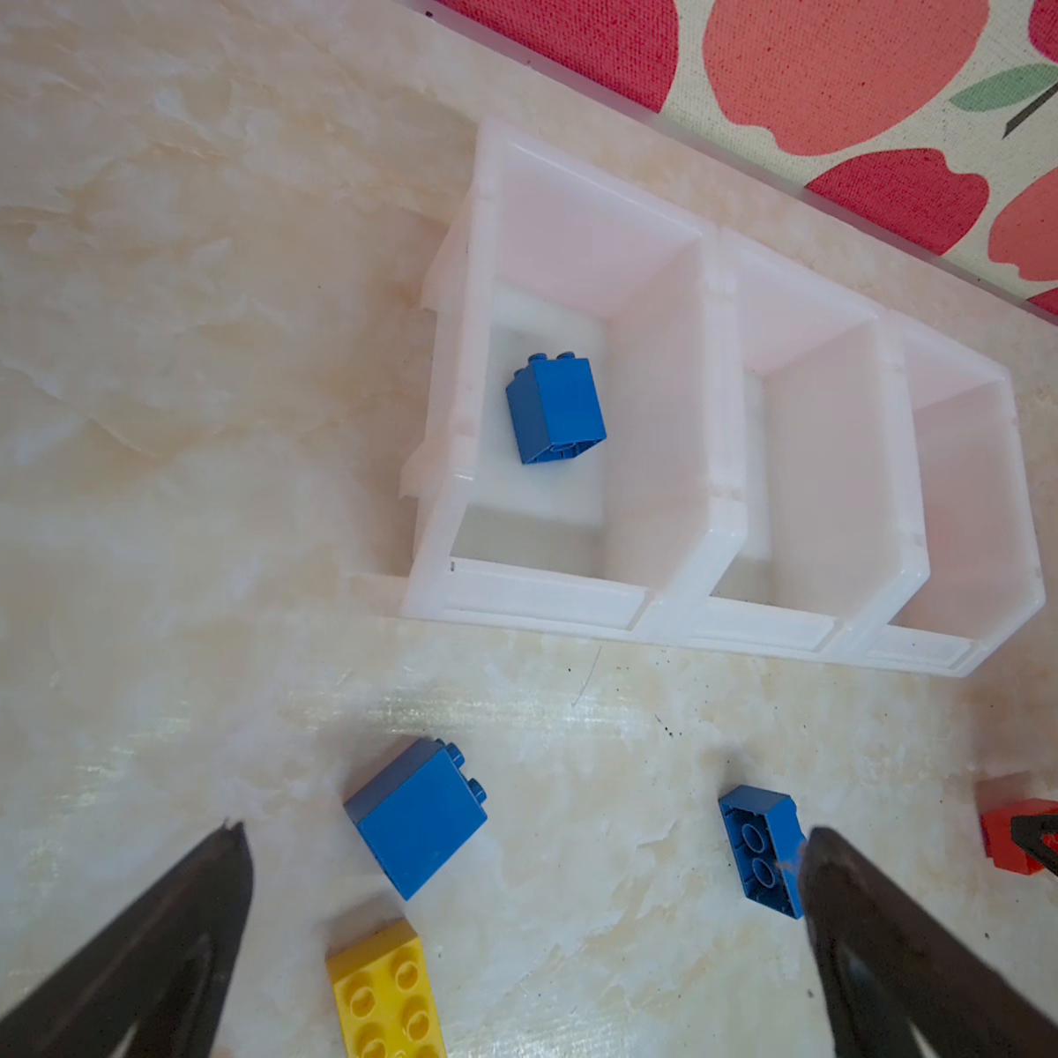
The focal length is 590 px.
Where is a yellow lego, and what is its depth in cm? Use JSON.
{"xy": [380, 979], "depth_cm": 21.0}
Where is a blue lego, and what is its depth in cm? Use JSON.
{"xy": [415, 813], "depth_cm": 21.4}
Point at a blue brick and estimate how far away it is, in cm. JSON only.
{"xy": [762, 824], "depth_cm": 29.2}
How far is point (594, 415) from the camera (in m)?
0.281
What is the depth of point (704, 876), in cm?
29.8
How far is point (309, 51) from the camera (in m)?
0.294
